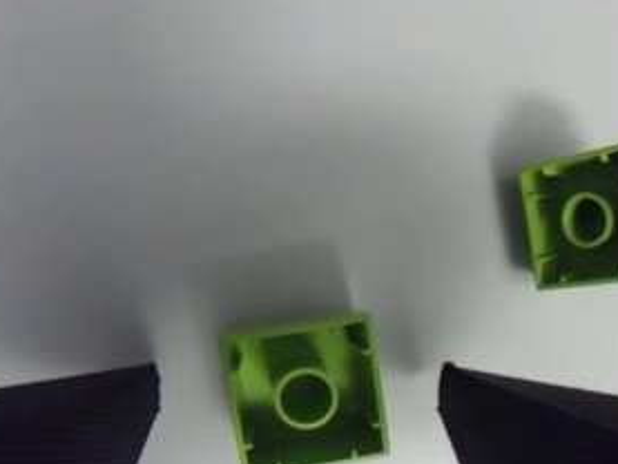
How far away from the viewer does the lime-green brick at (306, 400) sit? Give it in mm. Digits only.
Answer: 106
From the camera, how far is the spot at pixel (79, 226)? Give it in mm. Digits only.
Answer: 120
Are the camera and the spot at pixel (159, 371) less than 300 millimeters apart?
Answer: yes
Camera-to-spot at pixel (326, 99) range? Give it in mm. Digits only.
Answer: 128
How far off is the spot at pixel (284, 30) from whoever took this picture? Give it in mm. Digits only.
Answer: 129
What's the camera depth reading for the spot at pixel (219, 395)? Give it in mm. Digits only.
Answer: 119
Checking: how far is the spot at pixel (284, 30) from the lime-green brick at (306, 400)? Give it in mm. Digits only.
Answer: 94
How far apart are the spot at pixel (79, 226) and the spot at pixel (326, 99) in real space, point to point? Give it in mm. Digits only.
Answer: 71
